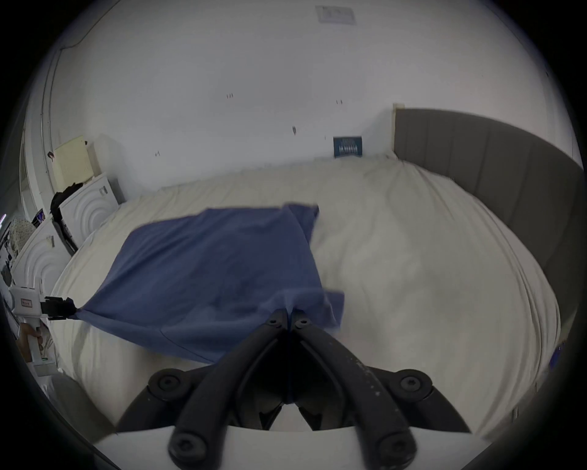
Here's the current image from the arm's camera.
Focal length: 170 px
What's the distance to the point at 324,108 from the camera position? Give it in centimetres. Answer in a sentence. As far as I can tell, the point at 324,108 is 79.8 centimetres from the camera.
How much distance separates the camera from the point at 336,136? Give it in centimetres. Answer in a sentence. The point at 336,136 appears at a camera distance of 89.4 centimetres.
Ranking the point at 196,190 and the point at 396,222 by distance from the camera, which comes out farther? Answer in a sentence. Between the point at 396,222 and the point at 196,190, the one that lies farther from the camera is the point at 196,190.
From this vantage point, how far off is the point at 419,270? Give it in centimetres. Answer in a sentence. The camera sees the point at 419,270 at a depth of 23.7 centimetres.
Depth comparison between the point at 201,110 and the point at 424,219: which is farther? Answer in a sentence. As for the point at 201,110 and the point at 424,219, the farther away is the point at 201,110.
